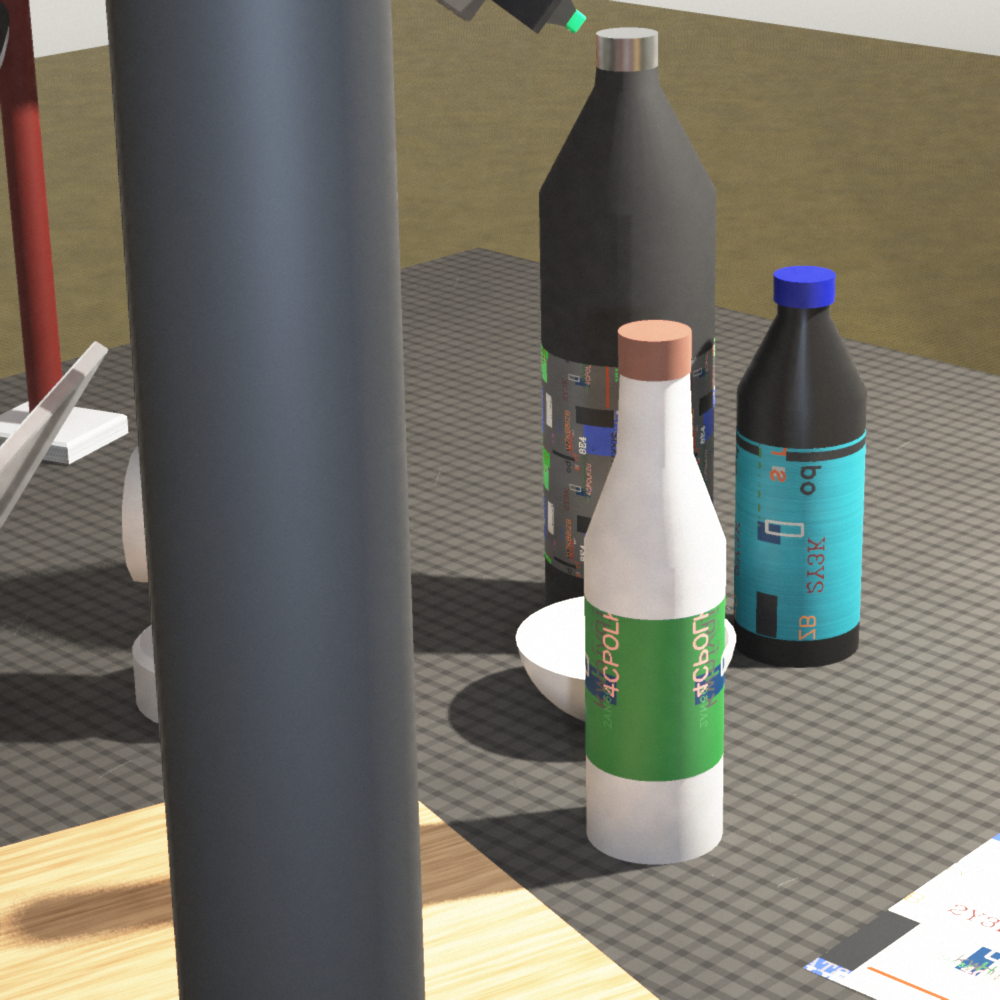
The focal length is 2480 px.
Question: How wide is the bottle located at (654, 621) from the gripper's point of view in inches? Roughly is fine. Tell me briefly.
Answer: 2 in, roughly.

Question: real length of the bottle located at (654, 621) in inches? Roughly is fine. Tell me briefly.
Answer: I'd say 9 in.

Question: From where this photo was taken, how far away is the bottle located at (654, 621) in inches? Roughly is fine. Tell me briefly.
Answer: I'd say 40 in.

